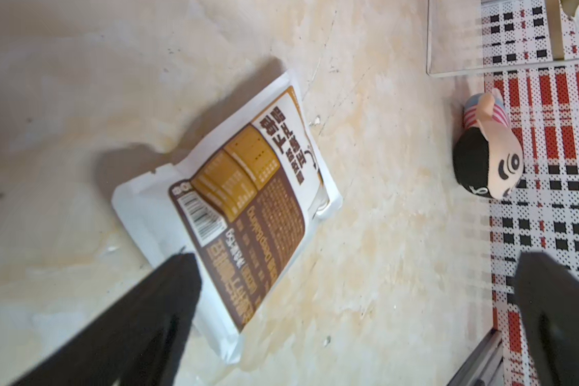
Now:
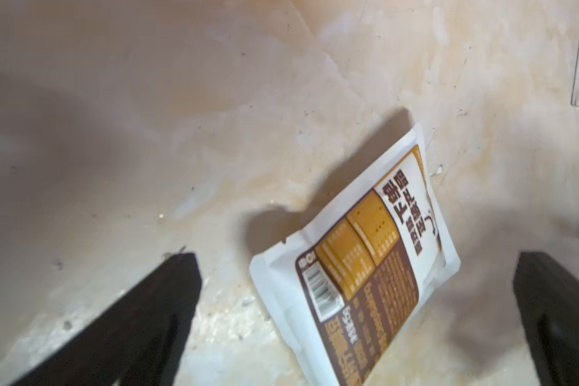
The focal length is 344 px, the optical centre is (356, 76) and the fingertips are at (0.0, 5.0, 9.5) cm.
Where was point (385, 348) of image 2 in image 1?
[276, 277]
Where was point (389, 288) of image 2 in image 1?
[274, 213]
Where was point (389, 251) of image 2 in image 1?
[271, 178]
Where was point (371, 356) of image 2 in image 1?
[261, 281]
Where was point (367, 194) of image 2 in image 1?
[244, 128]
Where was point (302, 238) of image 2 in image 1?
[175, 170]
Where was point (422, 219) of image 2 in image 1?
[302, 152]
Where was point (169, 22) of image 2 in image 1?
out of view
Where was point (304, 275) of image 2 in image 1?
[180, 201]
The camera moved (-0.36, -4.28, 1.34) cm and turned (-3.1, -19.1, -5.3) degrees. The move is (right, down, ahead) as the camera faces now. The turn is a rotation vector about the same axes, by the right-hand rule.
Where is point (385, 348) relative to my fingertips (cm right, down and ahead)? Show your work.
In image 1: (276, 277)
Lens distortion: small
Without the rotation = (276, 277) rotated by (3.1, 19.1, 5.3) degrees = (376, 245)
Disparity in y = 245 - 348 = -103 px
Pixels from centre = 245 - 76 = 169 px
Depth = (focal length * move down - pixels from centre * move ahead) / disparity = (344 * (-4.28) - 169 * 1.34) / (-103) = (-1472.32 - 226.46) / (-103) = -1698.78 / (-103) = 16.5 cm
Right of the camera ≈ 1.4 cm
Down from the camera ≈ 12.2 cm
Offset = (right, down, depth) - fingertips = (1.4, 12.2, 16.5) - (0.0, 5.0, 9.5) = (1.4, 7.2, 7.0) cm
Would the fingertips close on that exact spot? no
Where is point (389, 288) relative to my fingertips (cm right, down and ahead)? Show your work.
In image 1: (274, 213)
Lens distortion: small
Without the rotation = (274, 213) rotated by (3.1, 19.1, 5.3) degrees = (380, 186)
Disparity in y = 186 - 288 = -102 px
Pixels from centre = 186 - 76 = 110 px
Depth = (focal length * move down - pixels from centre * move ahead) / disparity = (344 * (-4.28) - 110 * 1.34) / (-102) = (-1472.32 - 147.4) / (-102) = -1619.72 / (-102) = 15.9 cm
Right of the camera ≈ 1.5 cm
Down from the camera ≈ 9.2 cm
Offset = (right, down, depth) - fingertips = (1.5, 9.2, 15.9) - (0.0, 5.0, 9.5) = (1.5, 4.2, 6.4) cm
Would the fingertips close on that exact spot? no
